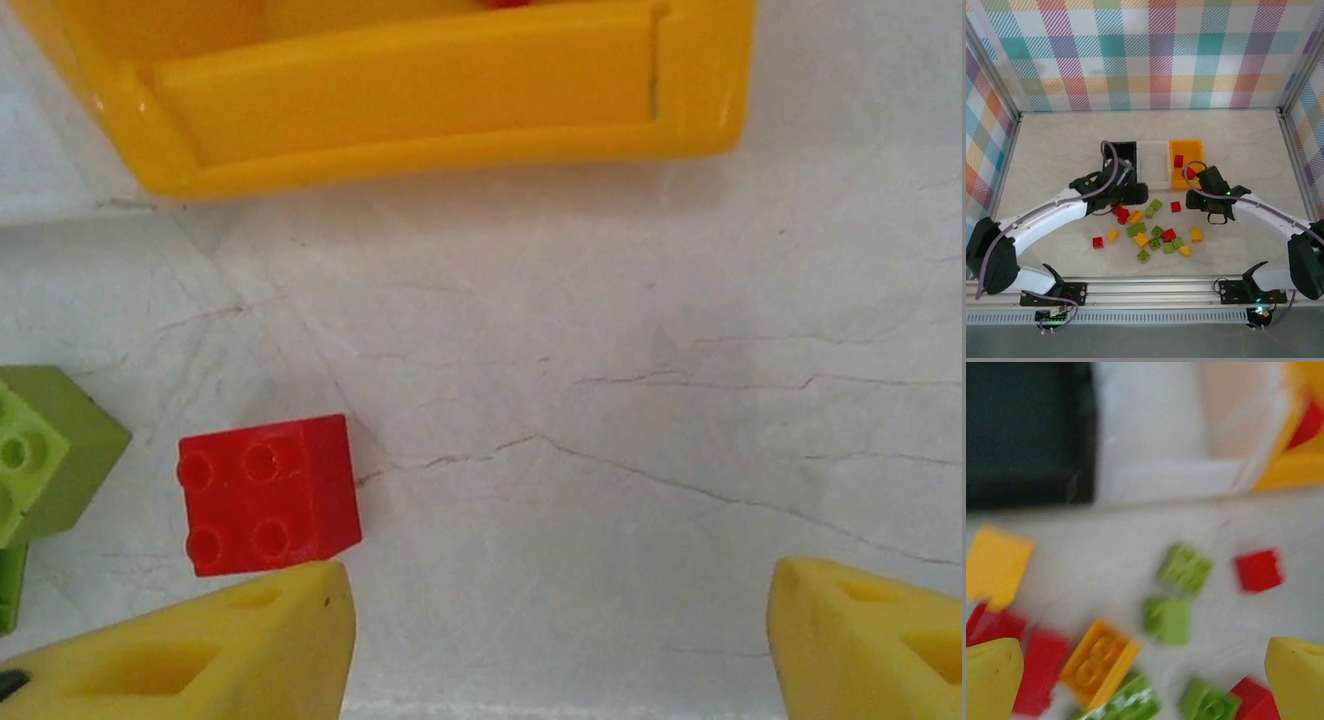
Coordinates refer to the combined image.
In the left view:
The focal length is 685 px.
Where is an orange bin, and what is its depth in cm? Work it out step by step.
Pixel: (434, 94)
Edge pixels: (51, 59), (749, 59)
Span in pixels = 749 - 51 = 698 px
Real span: about 11.9 cm
Depth = focal length * real span / span in pixels = 685 * 11.9 / 698 = 11.7 cm
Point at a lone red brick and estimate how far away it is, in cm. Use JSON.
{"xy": [270, 493], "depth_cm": 14.7}
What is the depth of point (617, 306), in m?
0.153
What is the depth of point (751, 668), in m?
0.146
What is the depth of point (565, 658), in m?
0.153
